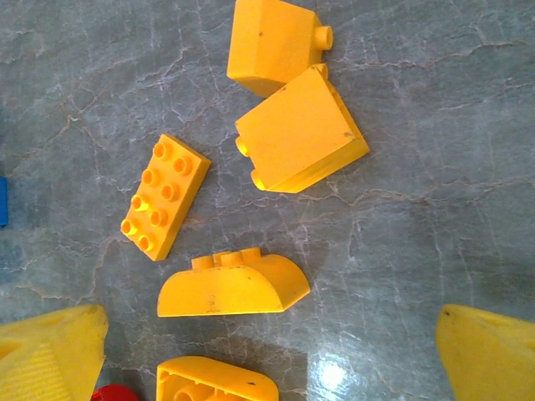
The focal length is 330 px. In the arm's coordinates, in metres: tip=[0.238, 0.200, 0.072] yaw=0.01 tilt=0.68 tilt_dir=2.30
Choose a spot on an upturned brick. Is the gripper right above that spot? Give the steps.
Upturned brick: pixel (214, 381)
Spot straight below the gripper: (332, 281)
Offset right in the image ≈ -0.048 m
Offset up in the image ≈ -0.047 m
Image right, in the arm's axes = (cos(yaw), sin(yaw)) = (cos(0.01), sin(0.01)) = (1.000, 0.010)
Image up, in the arm's axes = (-sin(yaw), cos(yaw)) = (-0.010, 1.000)
Move = offset right × image right + offset up × image up = -0.048 × (1.000, 0.010) + (-0.047) × (-0.010, 1.000) = (-0.048, -0.047) m
Goal = tip + move = (0.238, 0.200) + (-0.048, -0.047) = (0.190, 0.153) m
Length of the move = √((-0.048)² + (-0.047)²) = 0.067 m
Lined up (within 0.02 m)? 0.067 ≥ 0.02, so no
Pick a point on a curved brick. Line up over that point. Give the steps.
Curved brick: pixel (233, 288)
Spot straight below the gripper: (332, 281)
Offset right in the image ≈ -0.030 m
Offset up in the image ≈ 0.000 m
Image right, in the arm's axes = (cos(yaw), sin(yaw)) = (cos(0.01), sin(0.01)) = (1.000, 0.010)
Image up, in the arm's axes = (-sin(yaw), cos(yaw)) = (-0.010, 1.000)
Move = offset right × image right + offset up × image up = -0.030 × (1.000, 0.010) + 0.000 × (-0.010, 1.000) = (-0.030, 0.000) m
Goal = tip + move = (0.238, 0.200) + (-0.030, 0.000) = (0.208, 0.200) m
Length of the move = √((-0.030)² + 0.000²) = 0.030 m
Lined up before moving (within 0.02 m)? 0.030 ≥ 0.02, so no
